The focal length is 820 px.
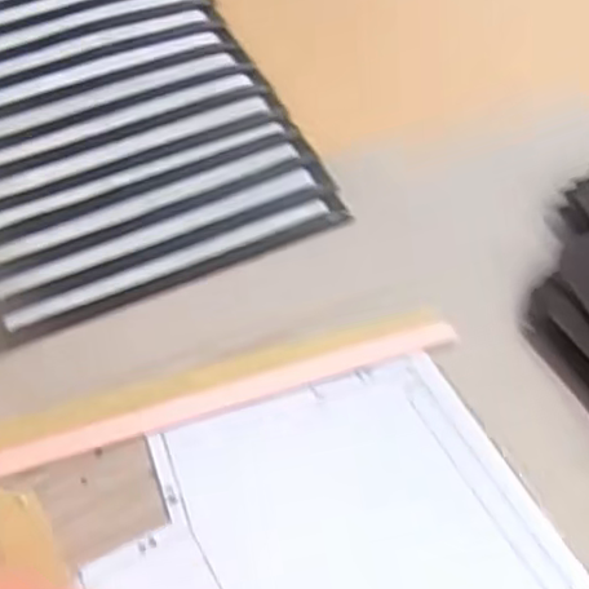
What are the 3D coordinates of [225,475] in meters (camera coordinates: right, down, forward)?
(-0.027, 0.070, 0.318)

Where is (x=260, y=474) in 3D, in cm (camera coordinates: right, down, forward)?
(-1.3, 7.0, 31.9)

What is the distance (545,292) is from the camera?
36.7 cm

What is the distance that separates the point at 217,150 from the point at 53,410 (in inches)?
6.06

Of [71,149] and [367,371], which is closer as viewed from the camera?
[367,371]

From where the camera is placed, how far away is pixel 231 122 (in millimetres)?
416

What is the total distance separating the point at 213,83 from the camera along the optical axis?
42.8 cm

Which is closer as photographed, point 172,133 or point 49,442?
point 49,442

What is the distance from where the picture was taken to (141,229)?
0.378 meters

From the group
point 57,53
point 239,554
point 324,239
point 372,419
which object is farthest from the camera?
point 57,53

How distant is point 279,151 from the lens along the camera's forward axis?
40.8 cm

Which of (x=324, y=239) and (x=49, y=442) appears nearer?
(x=49, y=442)

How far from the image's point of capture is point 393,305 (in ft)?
1.199

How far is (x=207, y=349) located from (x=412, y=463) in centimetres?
9.8

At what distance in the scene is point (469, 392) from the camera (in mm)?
350

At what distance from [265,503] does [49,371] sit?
0.105 m

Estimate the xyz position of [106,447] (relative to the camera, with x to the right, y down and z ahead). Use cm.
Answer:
(-7.4, 6.0, 32.0)

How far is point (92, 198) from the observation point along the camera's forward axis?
38.7cm

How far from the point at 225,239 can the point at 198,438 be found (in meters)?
0.099

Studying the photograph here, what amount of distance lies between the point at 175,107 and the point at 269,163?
60 mm

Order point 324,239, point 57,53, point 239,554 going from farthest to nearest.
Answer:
1. point 57,53
2. point 324,239
3. point 239,554

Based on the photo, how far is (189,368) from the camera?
34.4 centimetres
